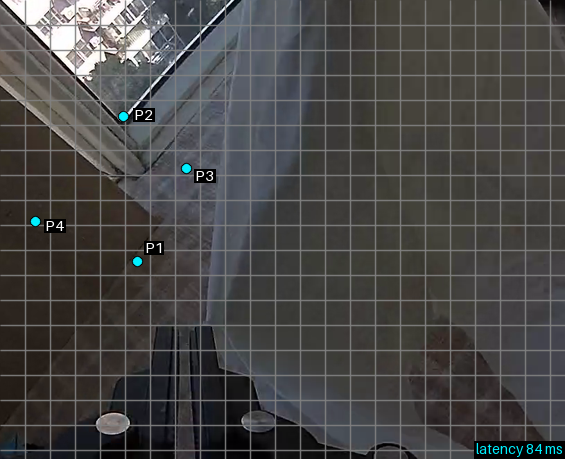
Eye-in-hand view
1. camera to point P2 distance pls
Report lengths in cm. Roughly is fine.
49
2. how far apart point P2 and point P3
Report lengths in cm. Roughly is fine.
11
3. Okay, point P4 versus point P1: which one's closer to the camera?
point P4
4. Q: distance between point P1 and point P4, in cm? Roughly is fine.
13
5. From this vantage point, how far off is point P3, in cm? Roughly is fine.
47
